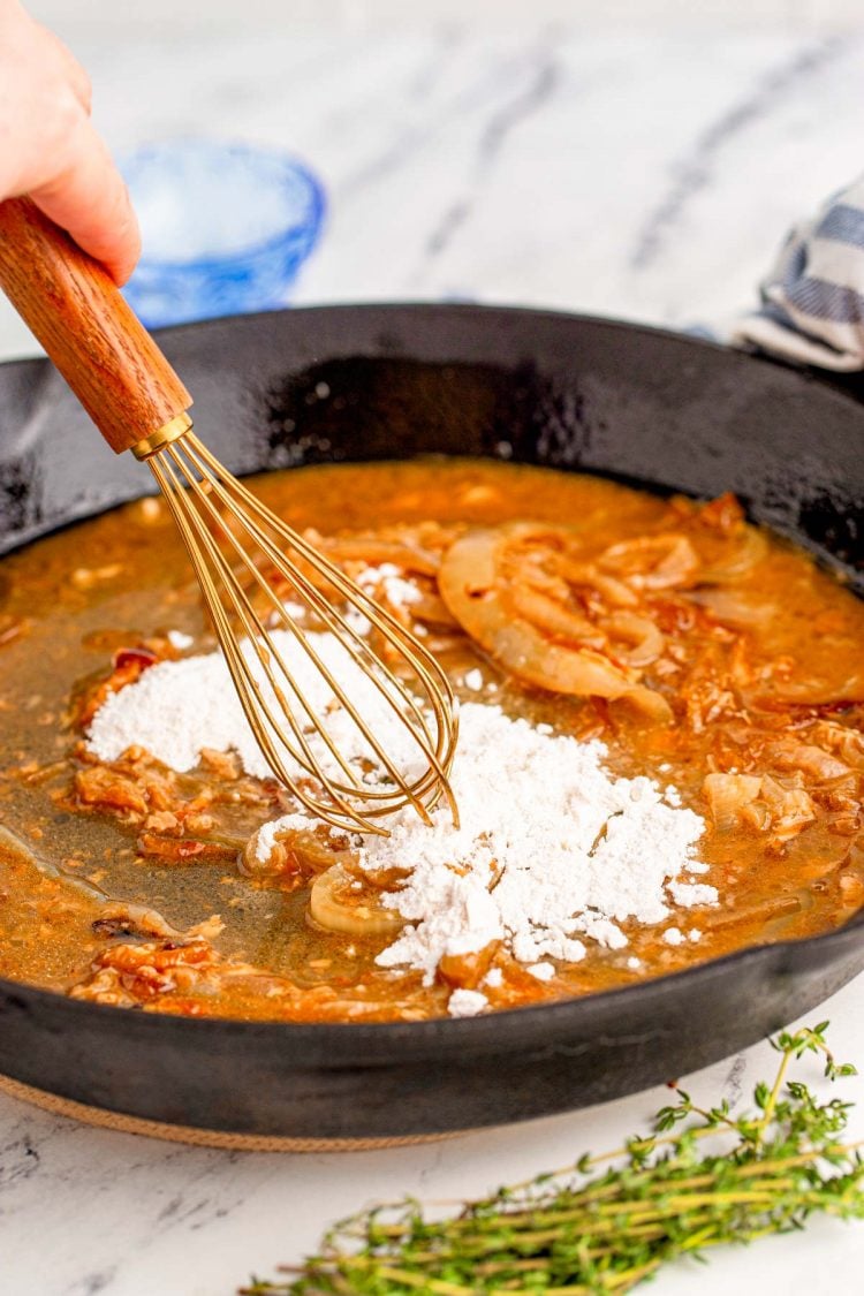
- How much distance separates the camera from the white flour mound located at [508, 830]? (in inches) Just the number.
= 25.0
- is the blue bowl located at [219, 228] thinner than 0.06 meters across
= No.
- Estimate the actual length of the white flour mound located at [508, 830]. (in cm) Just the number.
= 16.6
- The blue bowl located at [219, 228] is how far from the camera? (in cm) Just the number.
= 100.0
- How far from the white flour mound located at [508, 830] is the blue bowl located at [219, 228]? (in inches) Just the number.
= 17.4
